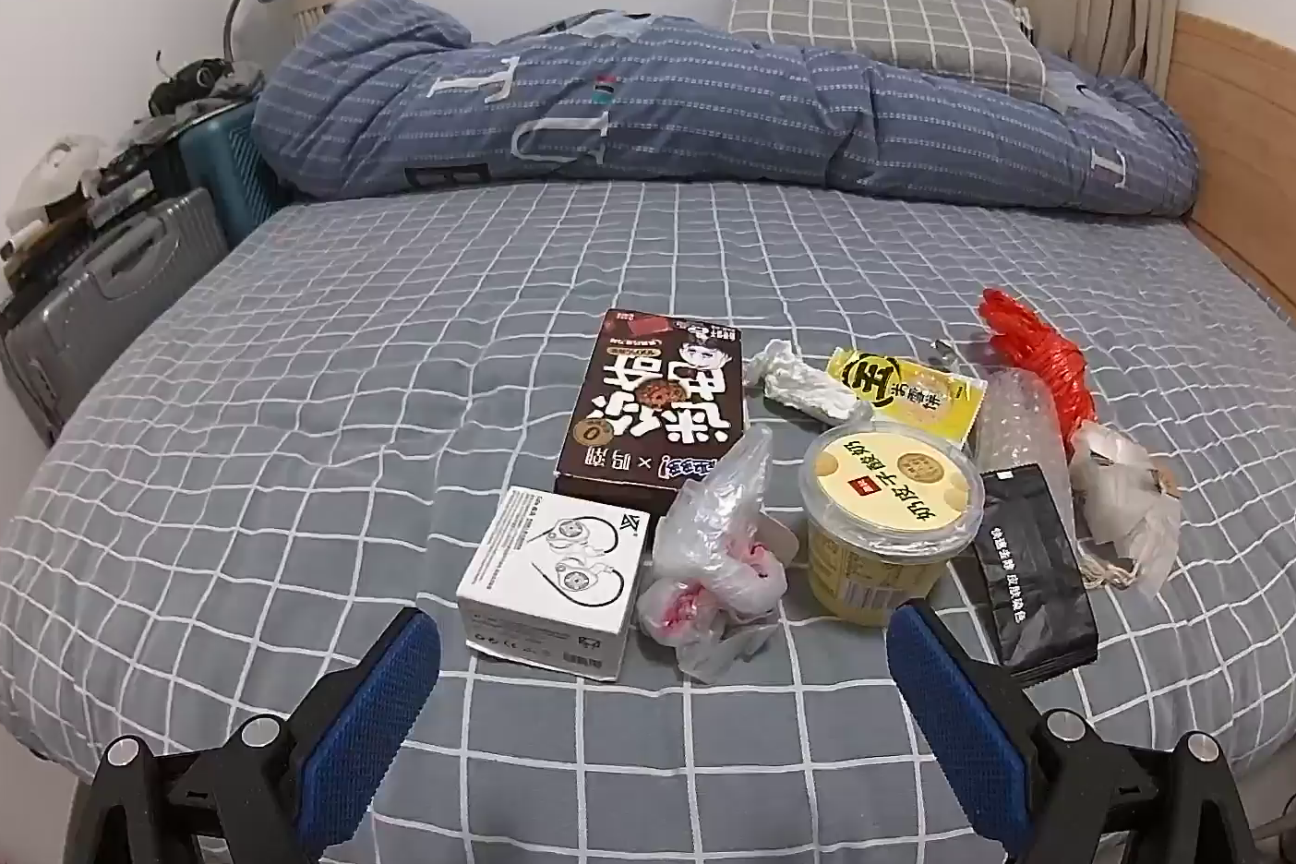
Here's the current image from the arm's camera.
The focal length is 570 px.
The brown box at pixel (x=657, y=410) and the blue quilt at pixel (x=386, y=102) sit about 87 cm from each other.
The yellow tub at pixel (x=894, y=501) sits 23 cm from the camera.
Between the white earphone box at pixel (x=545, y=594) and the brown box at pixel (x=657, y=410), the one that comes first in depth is the white earphone box.
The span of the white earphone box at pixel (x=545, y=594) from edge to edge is 7 cm.
